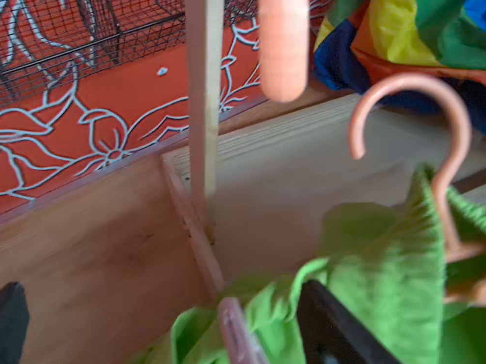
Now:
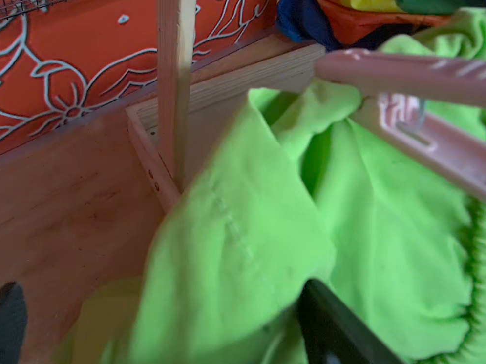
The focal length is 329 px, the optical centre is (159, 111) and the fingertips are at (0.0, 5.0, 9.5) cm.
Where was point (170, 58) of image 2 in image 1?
[198, 120]
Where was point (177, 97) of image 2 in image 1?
[205, 154]
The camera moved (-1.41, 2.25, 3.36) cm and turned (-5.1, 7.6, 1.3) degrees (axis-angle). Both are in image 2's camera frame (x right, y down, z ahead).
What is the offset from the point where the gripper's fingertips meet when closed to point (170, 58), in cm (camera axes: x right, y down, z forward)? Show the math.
Match in image 1: (198, 120)
Lens distortion: small, but non-square pixels can throw off triangulation
Depth by eye: about 30.6 cm
Right of the camera: about 1.0 cm
Down from the camera: about -4.6 cm
From the fingertips = (right, down, depth) - fingertips = (1.0, -4.6, 30.6) - (0.0, 5.0, 9.5) = (1.0, -9.6, 21.1) cm
Would closing now pinch that exact spot? no
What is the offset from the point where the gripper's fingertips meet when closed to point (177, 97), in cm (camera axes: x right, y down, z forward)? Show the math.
Match in image 1: (205, 154)
Lens distortion: small, but non-square pixels can throw off triangulation
Depth by eye: about 32.5 cm
Right of the camera = (x - centre x) * depth / focal length = (177 - 159) * 32.5 / 329 = 1.8 cm
Down from the camera = (y - centre y) * depth / focal length = (97 - 111) * 32.5 / 329 = -1.4 cm
From the fingertips = (right, down, depth) - fingertips = (1.8, -1.4, 32.5) - (0.0, 5.0, 9.5) = (1.8, -6.4, 23.0) cm
Would closing now pinch that exact spot? no
